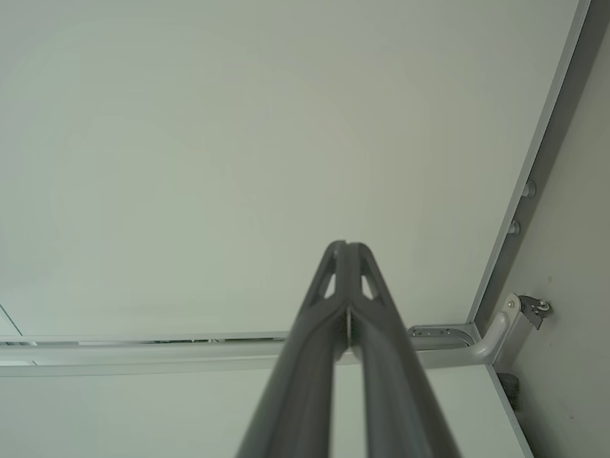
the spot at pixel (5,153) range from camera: 0.62 meters
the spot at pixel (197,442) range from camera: 0.66 meters
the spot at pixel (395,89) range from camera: 0.56 meters
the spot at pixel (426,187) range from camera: 0.66 meters
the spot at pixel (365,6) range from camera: 0.50 meters
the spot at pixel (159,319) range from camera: 0.85 meters
